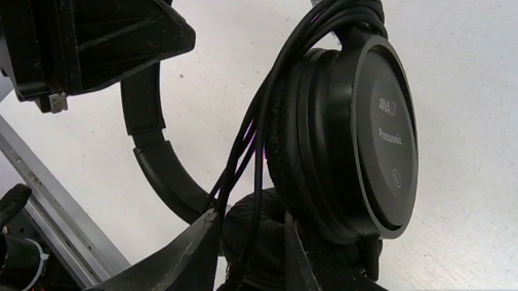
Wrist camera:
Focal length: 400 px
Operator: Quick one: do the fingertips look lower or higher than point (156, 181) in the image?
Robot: lower
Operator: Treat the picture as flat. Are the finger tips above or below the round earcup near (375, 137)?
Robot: below
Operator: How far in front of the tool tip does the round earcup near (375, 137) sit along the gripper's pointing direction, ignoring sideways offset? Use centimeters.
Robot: roughly 1.5 centimeters
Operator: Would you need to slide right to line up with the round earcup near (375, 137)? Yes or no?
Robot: yes
